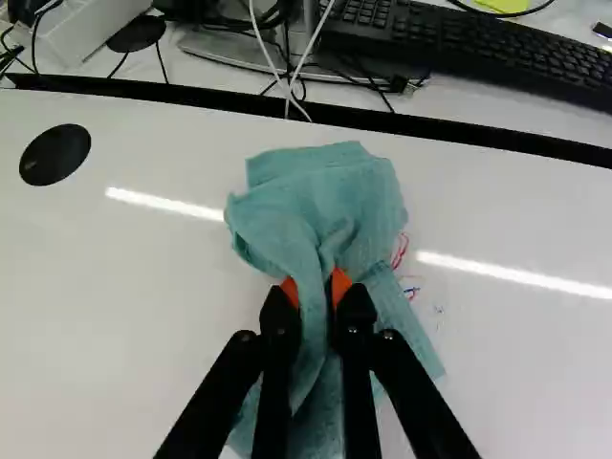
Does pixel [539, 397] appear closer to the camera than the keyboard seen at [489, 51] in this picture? yes
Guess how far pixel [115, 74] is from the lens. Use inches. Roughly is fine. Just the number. 12
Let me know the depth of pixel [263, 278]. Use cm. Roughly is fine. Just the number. 21
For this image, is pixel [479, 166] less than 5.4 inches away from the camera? no
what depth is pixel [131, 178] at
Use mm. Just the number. 251
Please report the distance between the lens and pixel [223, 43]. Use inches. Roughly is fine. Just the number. 12
